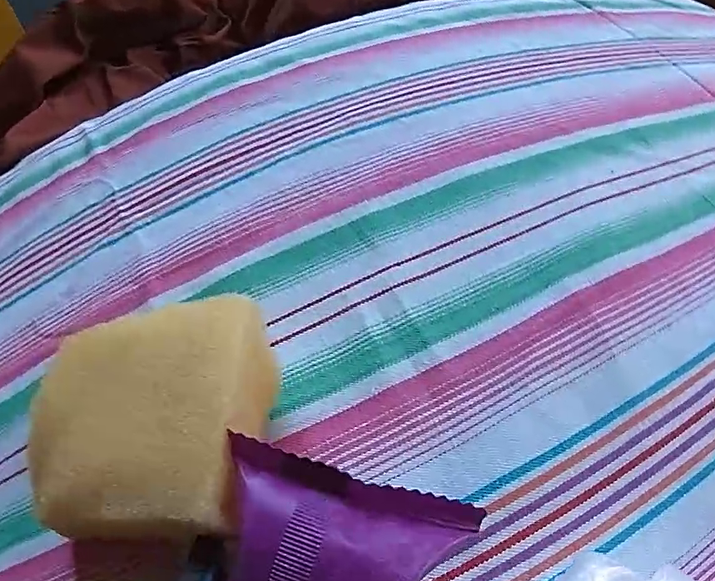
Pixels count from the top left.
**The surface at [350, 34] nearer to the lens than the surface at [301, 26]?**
Yes.

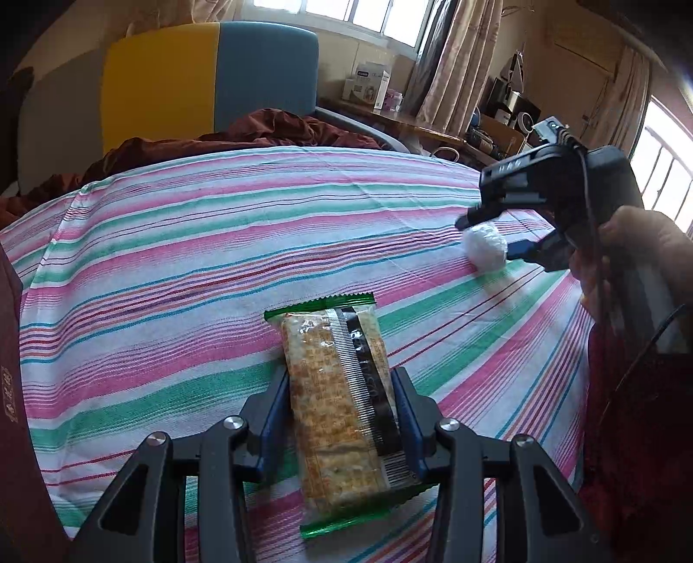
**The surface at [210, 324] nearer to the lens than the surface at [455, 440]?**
No.

